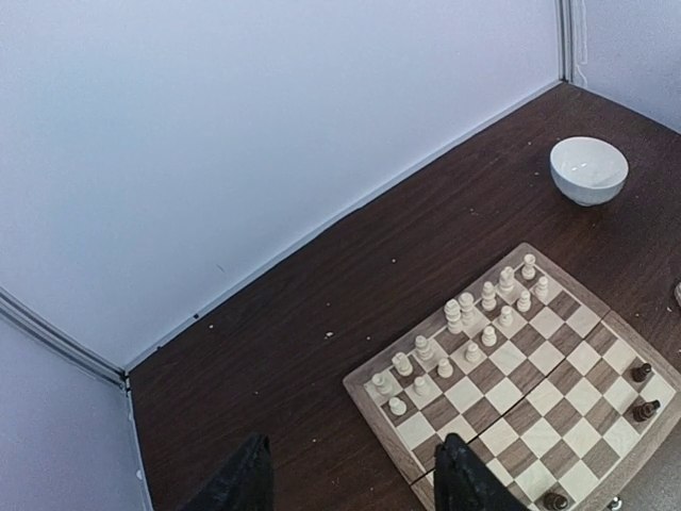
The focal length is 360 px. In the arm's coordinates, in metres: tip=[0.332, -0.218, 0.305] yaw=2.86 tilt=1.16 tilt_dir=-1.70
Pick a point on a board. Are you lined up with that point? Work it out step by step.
Board: pixel (545, 404)
Where the gripper would land if it went straight down: (444, 499)
Error right in the image ≈ 0.112 m
Error up in the image ≈ 0.076 m
Image right, in the arm's axes = (cos(yaw), sin(yaw)) = (cos(2.86), sin(2.86)) = (-0.961, 0.278)
Image up, in the arm's axes = (-sin(yaw), cos(yaw)) = (-0.278, -0.961)
Move = error right × image right + error up × image up = 0.112 × (-0.961, 0.278) + 0.076 × (-0.278, -0.961) = (-0.129, -0.042) m
Target = tip + move = (0.332, -0.218) + (-0.129, -0.042) = (0.203, -0.260) m
Distance to move = √((-0.129)² + (-0.042)²) = 0.136 m
Lined up (within 0.02 m)? 0.136 ≥ 0.02, so no
